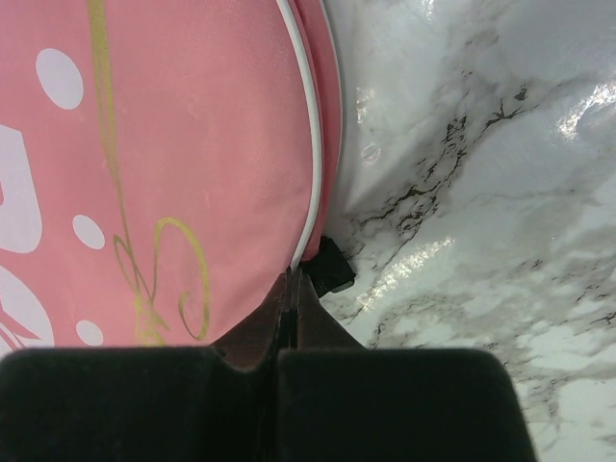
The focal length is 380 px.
The picture puts point (157, 89) at a depth of 139 mm.
Ranking point (576, 124) and point (183, 122) by depth, the farther comes out as point (183, 122).
The picture puts point (510, 352) at a depth of 159 mm.
The distance from point (576, 124) to point (157, 89) is 141 mm.
